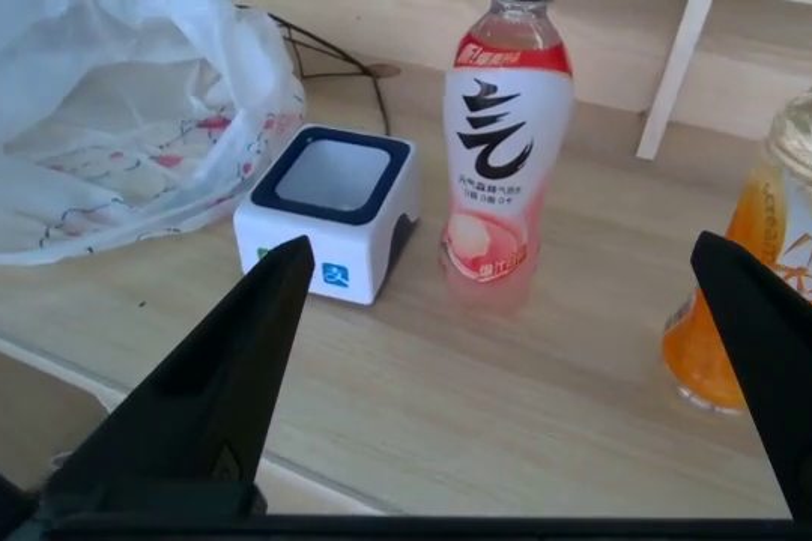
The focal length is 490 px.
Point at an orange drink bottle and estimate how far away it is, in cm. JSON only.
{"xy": [799, 242], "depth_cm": 18.9}
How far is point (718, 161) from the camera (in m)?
0.500
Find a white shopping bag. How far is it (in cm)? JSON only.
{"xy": [119, 136], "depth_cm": 49.4}
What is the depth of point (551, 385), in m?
0.307
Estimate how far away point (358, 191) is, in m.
0.334
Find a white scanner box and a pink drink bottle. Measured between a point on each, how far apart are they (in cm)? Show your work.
White scanner box: at (331, 211), depth ~ 31.7 cm
Pink drink bottle: at (505, 152), depth ~ 24.0 cm
Offset in the image plane ~ 10.8 cm
Depth offset = 31.7 - 24.0 = 7.7 cm
Total distance = sqrt(offset in the image plane**2 + depth offset**2) = sqrt(10.8**2 + 7.7**2) = 13.3 cm
